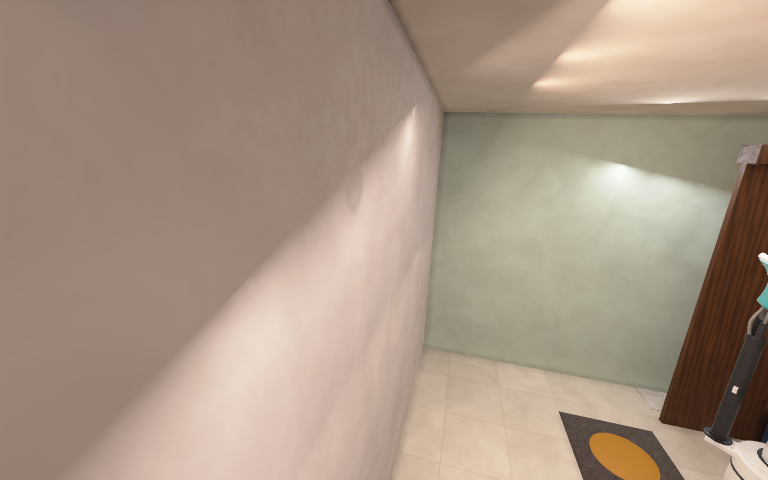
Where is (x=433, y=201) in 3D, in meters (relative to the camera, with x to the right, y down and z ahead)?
(0.473, -0.368, 3.005)

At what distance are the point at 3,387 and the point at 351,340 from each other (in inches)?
30.92

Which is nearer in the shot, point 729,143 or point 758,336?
point 758,336

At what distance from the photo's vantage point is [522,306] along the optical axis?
3.300m

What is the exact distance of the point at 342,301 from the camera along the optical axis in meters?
0.837

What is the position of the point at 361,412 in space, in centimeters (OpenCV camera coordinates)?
(-8.4, 64.2, 116.9)

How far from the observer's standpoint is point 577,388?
10.326ft

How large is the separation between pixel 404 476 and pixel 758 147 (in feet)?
10.839

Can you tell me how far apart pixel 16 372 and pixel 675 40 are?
178.3cm

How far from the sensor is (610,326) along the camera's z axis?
10.251ft

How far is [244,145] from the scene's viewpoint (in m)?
0.410

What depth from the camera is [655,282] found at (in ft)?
9.623

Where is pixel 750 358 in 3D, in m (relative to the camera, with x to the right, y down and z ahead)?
(1.462, 0.473, 1.254)

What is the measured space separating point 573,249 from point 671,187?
0.915m

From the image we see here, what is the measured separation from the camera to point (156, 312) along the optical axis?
0.314m

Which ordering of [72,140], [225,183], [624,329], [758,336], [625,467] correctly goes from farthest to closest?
[624,329] > [625,467] > [758,336] > [225,183] > [72,140]

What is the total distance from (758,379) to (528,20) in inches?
134.70

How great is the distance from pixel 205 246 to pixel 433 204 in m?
2.782

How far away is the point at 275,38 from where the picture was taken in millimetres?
448

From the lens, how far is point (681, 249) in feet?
9.249

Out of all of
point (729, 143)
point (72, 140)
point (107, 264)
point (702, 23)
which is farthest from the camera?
point (729, 143)

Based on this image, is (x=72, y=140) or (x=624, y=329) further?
(x=624, y=329)

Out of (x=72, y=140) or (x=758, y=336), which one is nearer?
(x=72, y=140)
